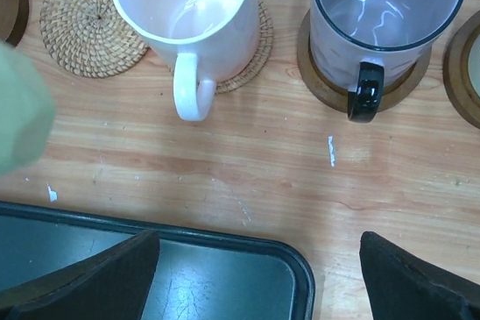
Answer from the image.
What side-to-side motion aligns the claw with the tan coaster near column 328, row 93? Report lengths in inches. 2.1 in right.
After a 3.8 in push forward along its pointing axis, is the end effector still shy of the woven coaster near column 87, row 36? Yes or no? Yes.
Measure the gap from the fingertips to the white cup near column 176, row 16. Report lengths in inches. Around 9.2 in.
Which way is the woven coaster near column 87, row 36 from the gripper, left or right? Left.
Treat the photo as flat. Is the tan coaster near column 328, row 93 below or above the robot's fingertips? Above.
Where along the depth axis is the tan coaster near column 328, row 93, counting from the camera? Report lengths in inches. Around 11.0 in.
